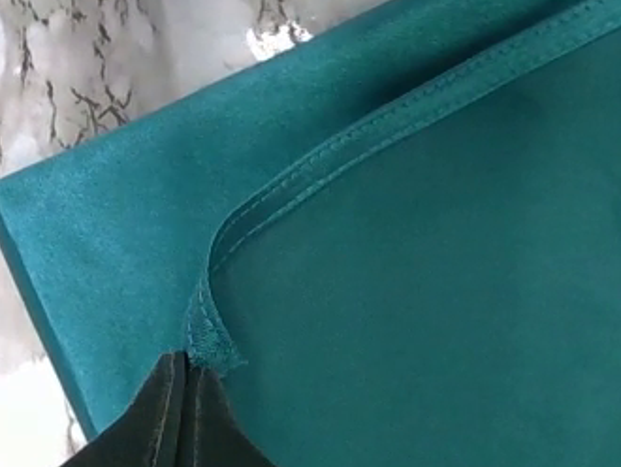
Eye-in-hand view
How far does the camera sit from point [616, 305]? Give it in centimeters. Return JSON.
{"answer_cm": 19.5}
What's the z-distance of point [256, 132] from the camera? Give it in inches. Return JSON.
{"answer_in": 7.6}
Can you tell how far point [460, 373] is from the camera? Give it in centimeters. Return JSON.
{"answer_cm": 19.3}
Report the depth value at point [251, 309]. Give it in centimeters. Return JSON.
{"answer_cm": 18.7}
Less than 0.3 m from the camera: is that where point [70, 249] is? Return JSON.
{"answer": true}
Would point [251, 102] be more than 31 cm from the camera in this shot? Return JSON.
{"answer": false}
